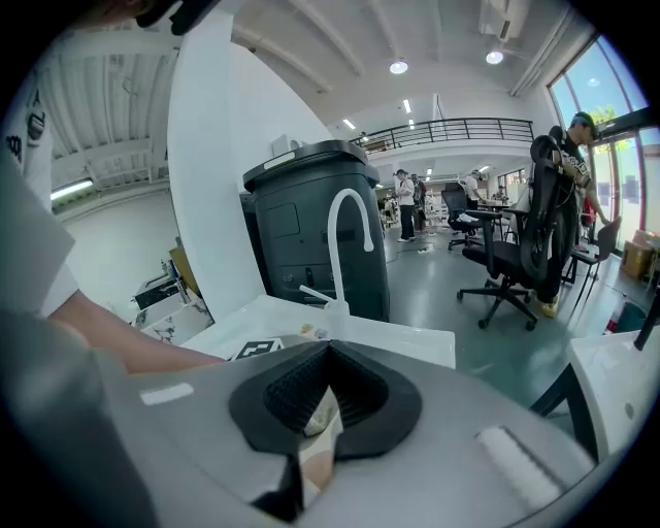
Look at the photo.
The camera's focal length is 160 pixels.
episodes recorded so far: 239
Input: Please tell me the depth of point (236, 242) as seen from the camera. Use m. Format: JSON
Output: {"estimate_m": 0.578}
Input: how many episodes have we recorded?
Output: 239 episodes
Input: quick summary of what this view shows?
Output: A fisheye gripper view of a bright, open workspace with a white sink, a big dark bin, desk chairs and several people in the background.
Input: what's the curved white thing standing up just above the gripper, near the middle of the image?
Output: a faucet
Input: Give the depth of point (347, 132) relative to the camera. Use m. Format: JSON
Output: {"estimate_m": 4.379}
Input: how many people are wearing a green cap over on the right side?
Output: There is one.
Input: So is the faucet located at (334, 239) further from the camera than 0.2 m, would you say? Format: JSON
Output: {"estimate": true}
